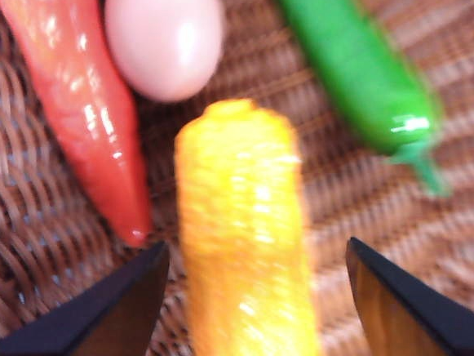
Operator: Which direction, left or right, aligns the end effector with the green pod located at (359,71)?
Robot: right
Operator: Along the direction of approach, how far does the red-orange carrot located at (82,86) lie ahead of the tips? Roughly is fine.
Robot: approximately 0.03 m
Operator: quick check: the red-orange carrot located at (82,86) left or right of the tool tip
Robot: left
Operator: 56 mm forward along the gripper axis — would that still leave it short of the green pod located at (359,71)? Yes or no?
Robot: no
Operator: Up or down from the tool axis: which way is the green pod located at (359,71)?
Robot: up
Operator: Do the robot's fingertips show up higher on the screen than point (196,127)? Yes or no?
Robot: no
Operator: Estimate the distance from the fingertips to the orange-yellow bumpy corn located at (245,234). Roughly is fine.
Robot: approximately 0.01 m
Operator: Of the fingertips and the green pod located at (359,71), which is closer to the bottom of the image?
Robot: the fingertips
